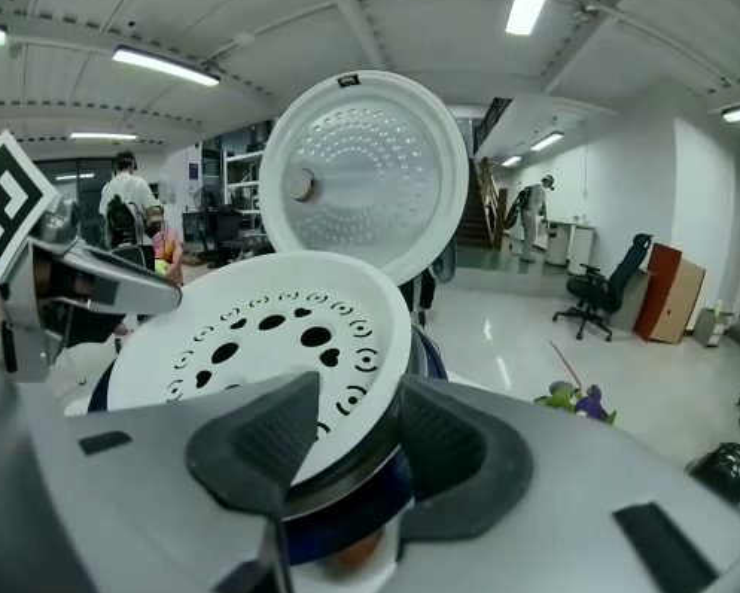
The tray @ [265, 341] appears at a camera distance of 0.182 m.
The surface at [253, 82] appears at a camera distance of 1.994 m.
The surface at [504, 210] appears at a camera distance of 3.770 m.
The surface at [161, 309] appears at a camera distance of 0.147 m.
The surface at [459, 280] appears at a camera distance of 3.042 m.
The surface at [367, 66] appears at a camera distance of 1.880 m.
